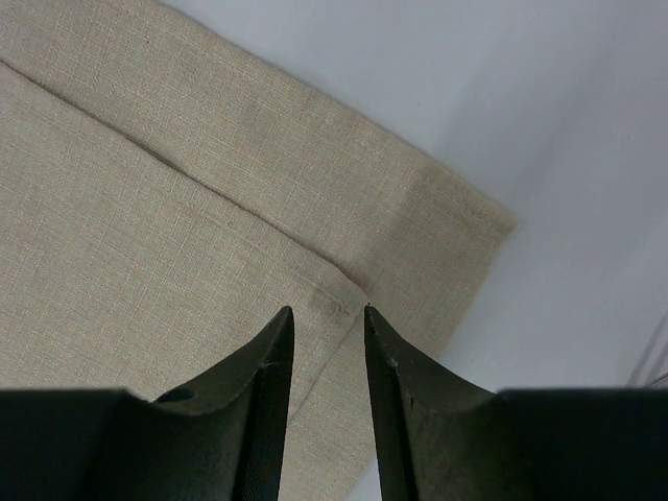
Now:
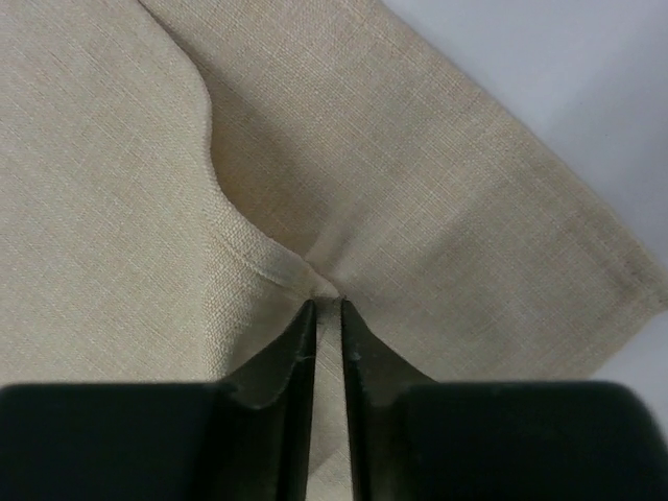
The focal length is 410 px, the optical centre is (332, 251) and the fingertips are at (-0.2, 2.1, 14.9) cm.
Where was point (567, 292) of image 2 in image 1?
[428, 241]
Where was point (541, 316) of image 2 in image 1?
[414, 267]
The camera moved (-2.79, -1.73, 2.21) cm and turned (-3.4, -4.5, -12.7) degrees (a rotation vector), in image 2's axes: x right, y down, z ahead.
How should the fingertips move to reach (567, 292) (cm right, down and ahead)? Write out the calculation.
In image 1: (428, 241)
Lens distortion: small
With the camera's turn undone = (428, 241) rotated by (3.4, 4.5, 12.7) degrees = (465, 242)
Shift in x = 465 − 567 = -102 px
Pixels from centre = 465 − 332 = 133 px
Depth = (focal length × move right − pixels from centre × move ahead) ÷ shift = (410 × (-2.79) − 133 × 2.21) ÷ (-102) = (-1143.9 − 293.93) ÷ (-102) = -1437.83 ÷ (-102) = 14.1 cm
Right of the camera = (x − centre x) × depth ÷ focal length = (567 − 332) × 14.1 ÷ 410 = 8.1 cm
Down from the camera = (y − centre y) × depth ÷ focal length = (292 − 251) × 14.1 ÷ 410 = 1.4 cm
Offset = (right, down, depth) − fingertips = (8.1, 1.4, 14.1) − (-0.2, 2.1, 14.9) = (8.3, -0.7, -0.8) cm
Between the fingers? no
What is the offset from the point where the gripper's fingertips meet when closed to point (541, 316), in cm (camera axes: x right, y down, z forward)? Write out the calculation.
In image 1: (414, 267)
Lens distortion: small
With the camera's turn undone = (414, 267) rotated by (3.4, 4.5, 12.7) degrees = (445, 264)
Shift in x = 445 − 541 = -96 px
Pixels from centre = 445 − 332 = 113 px
Depth = (focal length × move right − pixels from centre × move ahead) ÷ shift = (410 × (-2.79) − 113 × 2.21) ÷ (-96) = (-1143.9 − 249.73) ÷ (-96) = -1393.63 ÷ (-96) = 14.5 cm
Right of the camera = (x − centre x) × depth ÷ focal length = (541 − 332) × 14.5 ÷ 410 = 7.4 cm
Down from the camera = (y − centre y) × depth ÷ focal length = (316 − 251) × 14.5 ÷ 410 = 2.3 cm
Offset = (right, down, depth) − fingertips = (7.4, 2.3, 14.5) − (-0.2, 2.1, 14.9) = (7.6, 0.2, -0.4) cm
Between the fingers? no
